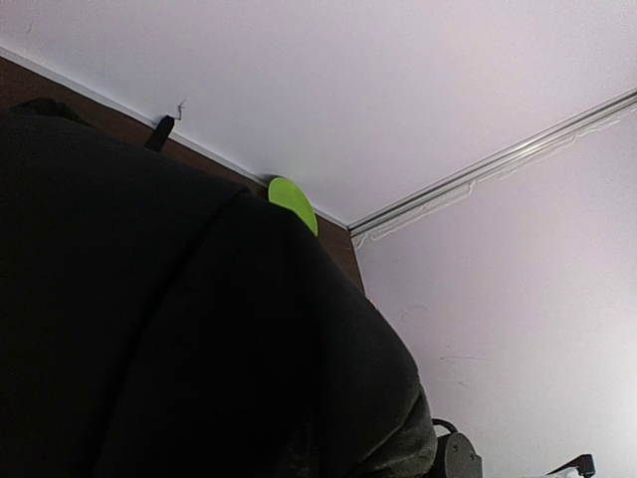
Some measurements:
1. From the spot at 448,115, how far is the spot at 133,128, in millimetres? Use a full sentence.
In the real scene, the spot at 448,115 and the spot at 133,128 are separated by 573 millimeters, point to point.
2. From the spot at 446,86, how far is the spot at 429,357, in millimetres? Use a full sentence.
In the real scene, the spot at 446,86 and the spot at 429,357 are separated by 615 millimeters, point to point.
3. From the spot at 397,222, how far is the spot at 546,57, in millimetres? Use a full sentence.
In the real scene, the spot at 397,222 and the spot at 546,57 are separated by 575 millimeters, point to point.
4. Guess how far the spot at 133,128 is from the lens. Give it in millimetres. Use a full sentence.
From the lens, the spot at 133,128 is about 415 millimeters away.
